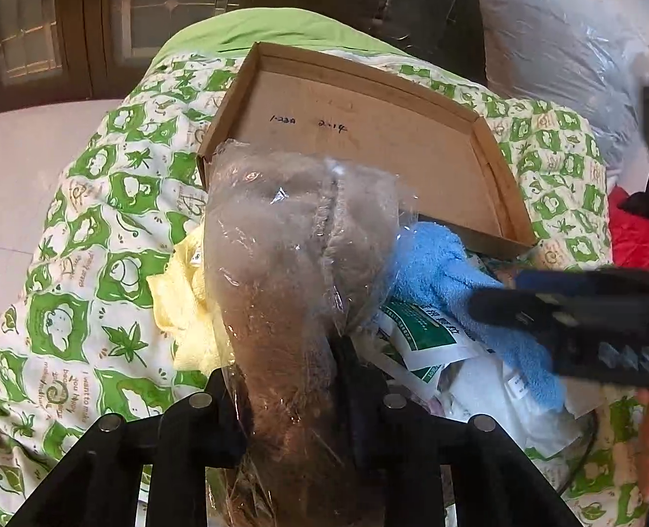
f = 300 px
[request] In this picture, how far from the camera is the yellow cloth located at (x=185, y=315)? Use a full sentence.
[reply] Along the camera's viewing axis, the yellow cloth located at (x=185, y=315) is 13 centimeters out.
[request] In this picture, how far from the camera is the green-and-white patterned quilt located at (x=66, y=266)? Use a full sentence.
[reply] Along the camera's viewing axis, the green-and-white patterned quilt located at (x=66, y=266) is 13 centimeters out.
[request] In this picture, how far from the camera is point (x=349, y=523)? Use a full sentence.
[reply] Along the camera's viewing axis, point (x=349, y=523) is 7 centimeters out.
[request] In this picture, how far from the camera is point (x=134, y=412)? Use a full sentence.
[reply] Along the camera's viewing axis, point (x=134, y=412) is 11 centimeters out.
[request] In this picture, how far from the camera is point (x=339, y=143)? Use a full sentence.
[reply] Along the camera's viewing axis, point (x=339, y=143) is 26 centimeters out.
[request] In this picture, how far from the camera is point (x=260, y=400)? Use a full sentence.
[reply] Along the camera's viewing axis, point (x=260, y=400) is 8 centimeters out.
